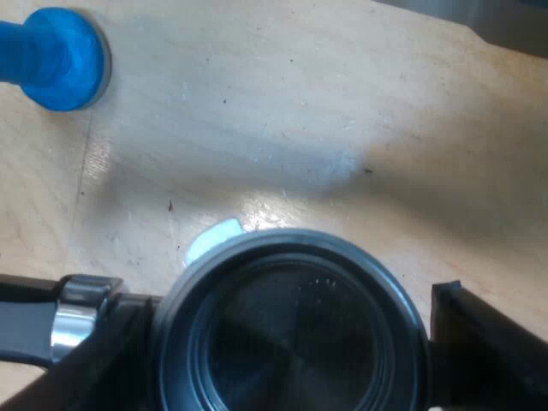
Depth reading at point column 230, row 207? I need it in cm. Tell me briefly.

It's 26.3 cm away.

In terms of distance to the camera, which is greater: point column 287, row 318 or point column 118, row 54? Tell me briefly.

Point column 118, row 54, I'd say.

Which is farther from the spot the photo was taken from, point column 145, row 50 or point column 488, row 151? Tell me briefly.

I think point column 145, row 50.

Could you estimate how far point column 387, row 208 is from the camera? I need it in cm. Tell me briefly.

Maybe 24.1 cm.

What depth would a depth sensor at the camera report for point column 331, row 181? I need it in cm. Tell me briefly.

It's roughly 24.6 cm from the lens.

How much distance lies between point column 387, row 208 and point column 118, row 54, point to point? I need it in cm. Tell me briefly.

Close to 15.4 cm.

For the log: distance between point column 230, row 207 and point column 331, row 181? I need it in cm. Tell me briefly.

About 5.3 cm, straight-line.

